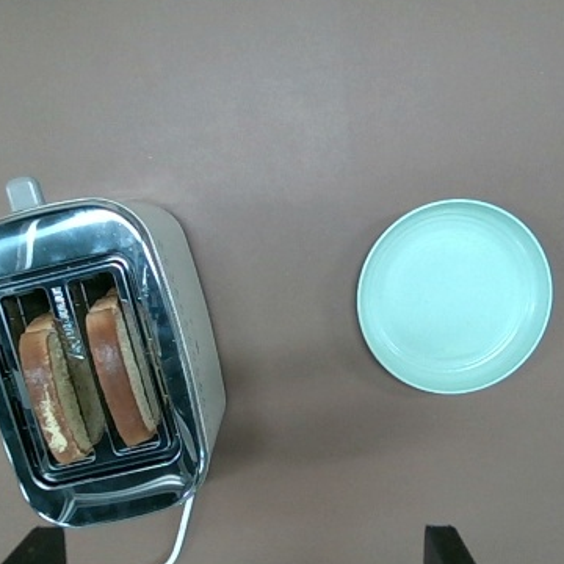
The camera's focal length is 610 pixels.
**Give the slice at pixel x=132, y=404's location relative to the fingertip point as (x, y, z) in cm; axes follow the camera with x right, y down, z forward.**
[-9.5, 0.4, 25.3]

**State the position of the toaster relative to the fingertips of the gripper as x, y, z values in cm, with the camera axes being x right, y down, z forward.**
[-15.9, -9.9, 27.6]

